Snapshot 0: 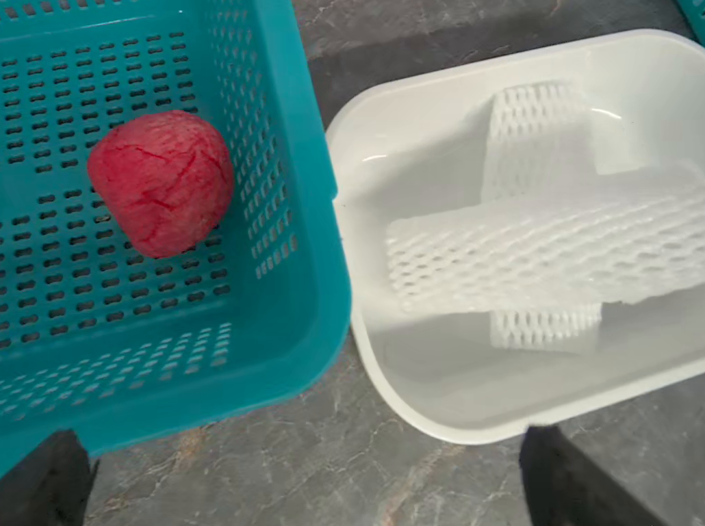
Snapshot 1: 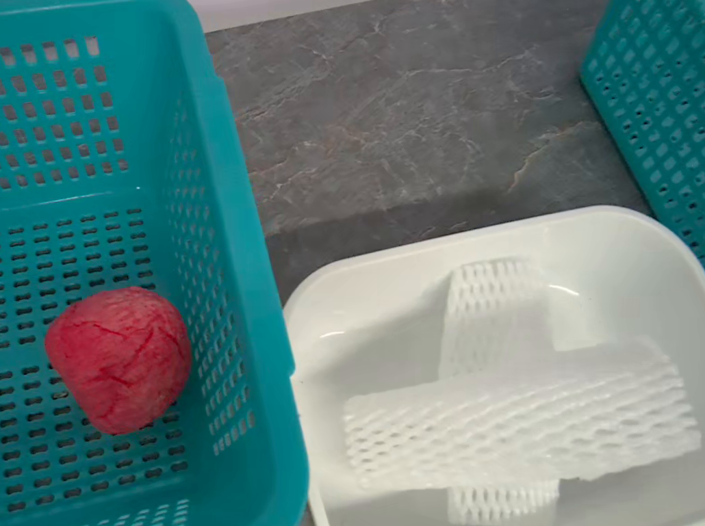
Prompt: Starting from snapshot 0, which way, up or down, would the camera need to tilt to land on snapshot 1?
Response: Up

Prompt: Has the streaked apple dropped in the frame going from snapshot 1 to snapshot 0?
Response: No

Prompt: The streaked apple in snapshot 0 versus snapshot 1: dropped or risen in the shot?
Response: Risen

